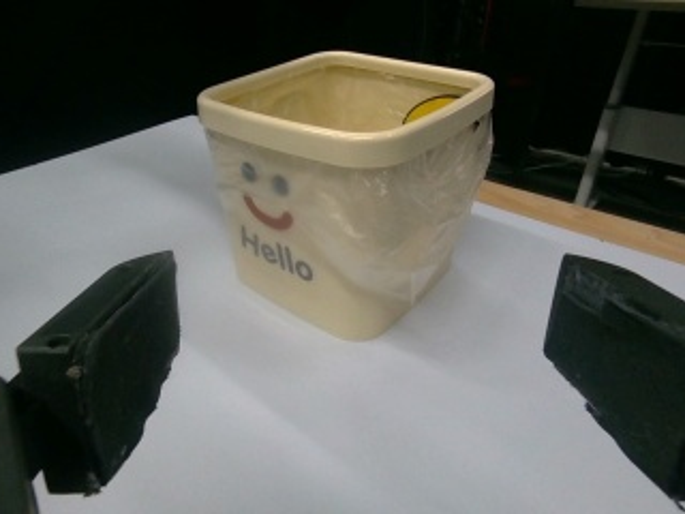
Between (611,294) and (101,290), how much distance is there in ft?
0.277

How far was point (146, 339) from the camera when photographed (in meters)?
0.075

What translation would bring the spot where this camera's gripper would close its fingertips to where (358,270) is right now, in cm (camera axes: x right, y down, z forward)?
(0.7, 0.2, 16.6)

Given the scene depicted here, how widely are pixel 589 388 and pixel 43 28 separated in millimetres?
977

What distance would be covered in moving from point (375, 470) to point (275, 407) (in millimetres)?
69

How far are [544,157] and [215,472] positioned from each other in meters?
2.025

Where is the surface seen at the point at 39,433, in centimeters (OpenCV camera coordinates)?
(-4.1, 2.4, 6.1)

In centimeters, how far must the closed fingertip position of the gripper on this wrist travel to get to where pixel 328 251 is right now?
17.0

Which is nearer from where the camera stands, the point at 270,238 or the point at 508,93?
the point at 270,238

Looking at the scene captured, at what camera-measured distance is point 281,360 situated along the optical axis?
0.309 meters

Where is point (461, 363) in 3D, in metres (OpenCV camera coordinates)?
(0.077, 0.069, 0.309)

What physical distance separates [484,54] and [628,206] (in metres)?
0.817

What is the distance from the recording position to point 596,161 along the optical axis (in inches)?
65.86

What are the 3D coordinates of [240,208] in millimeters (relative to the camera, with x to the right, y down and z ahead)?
(-71, -34, 321)

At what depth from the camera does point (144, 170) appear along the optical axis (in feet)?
1.863

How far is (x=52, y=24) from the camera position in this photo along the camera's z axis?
0.777m

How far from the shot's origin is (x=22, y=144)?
0.792m

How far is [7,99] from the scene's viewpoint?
754 millimetres

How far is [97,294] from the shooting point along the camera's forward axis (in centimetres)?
7.1

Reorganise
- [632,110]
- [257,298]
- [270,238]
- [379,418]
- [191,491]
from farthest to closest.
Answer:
[632,110] → [257,298] → [270,238] → [379,418] → [191,491]

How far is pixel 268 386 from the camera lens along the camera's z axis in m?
0.290

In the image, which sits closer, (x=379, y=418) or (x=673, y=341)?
(x=673, y=341)

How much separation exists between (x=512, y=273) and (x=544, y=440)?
160 millimetres

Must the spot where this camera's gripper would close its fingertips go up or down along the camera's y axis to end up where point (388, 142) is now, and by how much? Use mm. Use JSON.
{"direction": "up", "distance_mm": 64}

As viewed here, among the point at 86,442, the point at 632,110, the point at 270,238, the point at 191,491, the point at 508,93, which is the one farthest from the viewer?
the point at 508,93

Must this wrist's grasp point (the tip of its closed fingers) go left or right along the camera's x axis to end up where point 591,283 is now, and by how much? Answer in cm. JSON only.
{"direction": "right", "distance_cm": 4.2}

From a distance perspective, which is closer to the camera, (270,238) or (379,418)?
(379,418)
